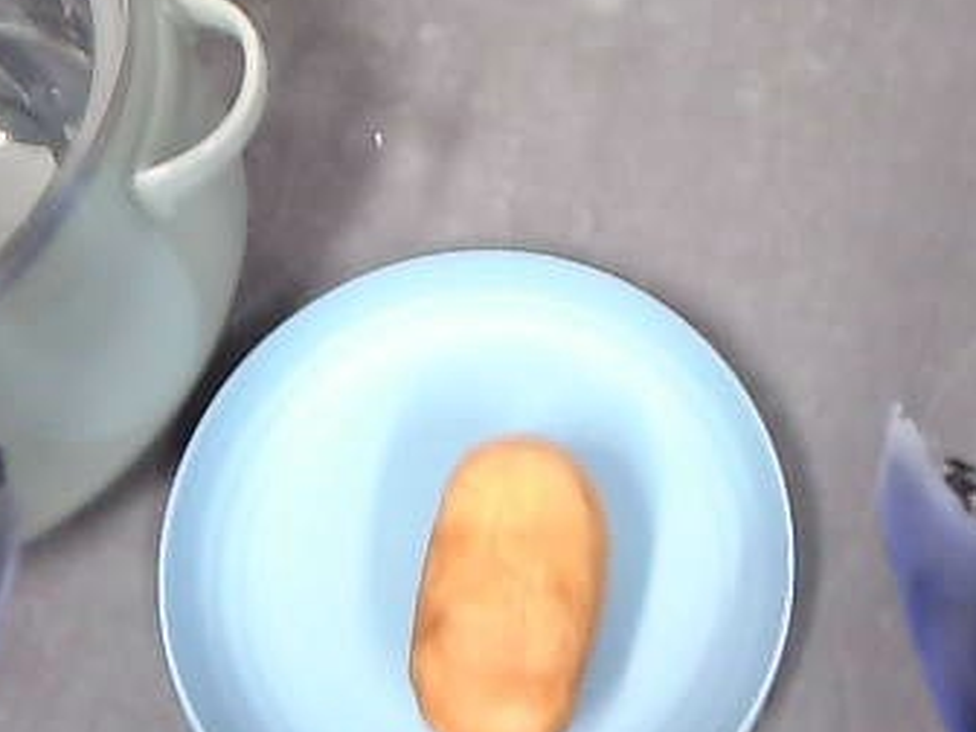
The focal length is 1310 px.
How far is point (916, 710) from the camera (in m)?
0.392
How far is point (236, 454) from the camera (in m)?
0.446
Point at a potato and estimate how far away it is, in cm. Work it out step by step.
Location: (509, 594)
Edge pixels: (422, 585), (600, 615)
Size in the image = sqrt((600 - 422)**2 + (615 - 585)**2) = 181 px
Real size ~ 5.1 cm
Distance = focal length * real size / size in the image = 1310 * 5.1 / 181 = 36.9 cm
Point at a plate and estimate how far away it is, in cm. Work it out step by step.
Location: (289, 524)
Edge pixels: (157, 570), (795, 553)
Size in the image = sqrt((795 - 157)**2 + (570 - 553)**2) = 638 px
Real size ~ 20.1 cm
Distance = focal length * real size / size in the image = 1310 * 20.1 / 638 = 41.3 cm
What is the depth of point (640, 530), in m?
0.427
